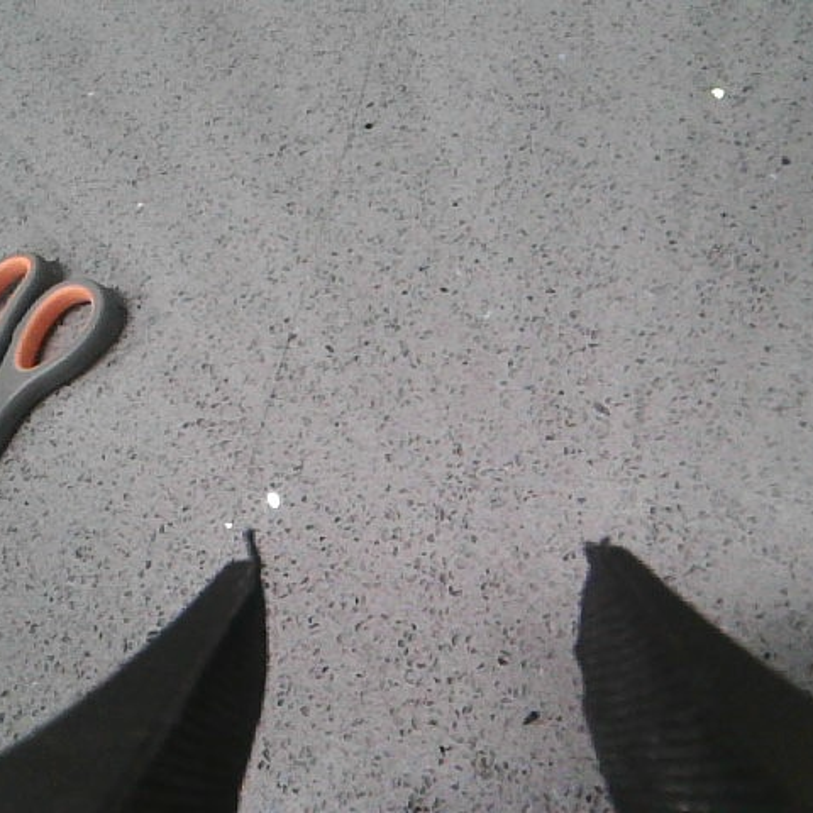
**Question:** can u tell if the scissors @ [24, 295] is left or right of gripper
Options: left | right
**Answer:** left

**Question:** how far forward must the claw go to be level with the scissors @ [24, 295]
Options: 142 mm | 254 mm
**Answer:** 254 mm

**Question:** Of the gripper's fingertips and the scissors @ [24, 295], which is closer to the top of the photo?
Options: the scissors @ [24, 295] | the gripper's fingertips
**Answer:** the scissors @ [24, 295]

